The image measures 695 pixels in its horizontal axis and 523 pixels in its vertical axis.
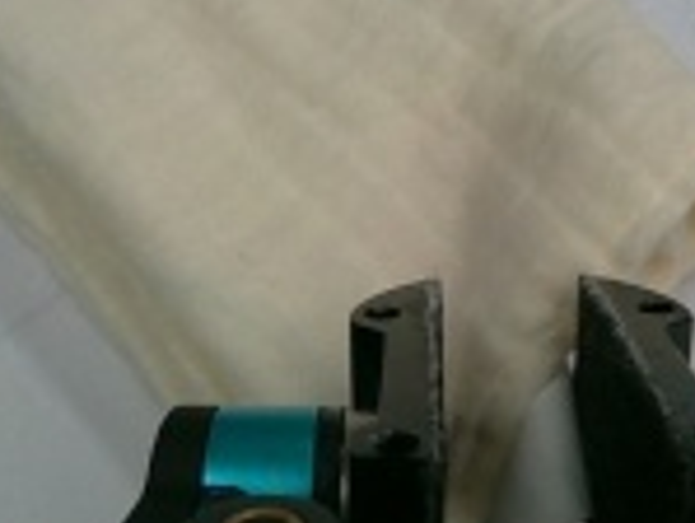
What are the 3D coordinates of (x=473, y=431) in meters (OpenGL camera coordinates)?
(0.013, -0.017, -0.099)

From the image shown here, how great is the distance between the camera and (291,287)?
0.11 metres

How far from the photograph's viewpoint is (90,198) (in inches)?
5.12

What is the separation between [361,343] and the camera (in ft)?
0.29

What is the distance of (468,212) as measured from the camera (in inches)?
4.43

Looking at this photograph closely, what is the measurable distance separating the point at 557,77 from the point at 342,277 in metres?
0.04

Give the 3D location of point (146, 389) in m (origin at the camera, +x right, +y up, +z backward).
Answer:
(-0.024, -0.016, -0.126)

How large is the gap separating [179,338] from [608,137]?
5.3cm

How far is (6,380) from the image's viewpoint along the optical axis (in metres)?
0.14

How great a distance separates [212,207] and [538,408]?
4.6cm

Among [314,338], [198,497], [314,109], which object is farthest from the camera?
[314,109]

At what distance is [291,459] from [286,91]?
0.07 m

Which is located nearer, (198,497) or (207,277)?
(198,497)

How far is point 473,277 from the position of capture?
107 mm

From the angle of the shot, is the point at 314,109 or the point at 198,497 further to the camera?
the point at 314,109

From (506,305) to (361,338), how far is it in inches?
0.82

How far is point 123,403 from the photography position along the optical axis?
0.417 ft

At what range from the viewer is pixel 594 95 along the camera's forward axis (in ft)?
0.37

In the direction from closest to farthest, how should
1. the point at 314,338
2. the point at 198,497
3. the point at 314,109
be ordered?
the point at 198,497
the point at 314,338
the point at 314,109

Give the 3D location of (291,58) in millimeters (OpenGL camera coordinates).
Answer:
(-7, 26, -136)

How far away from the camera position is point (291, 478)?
0.08 metres
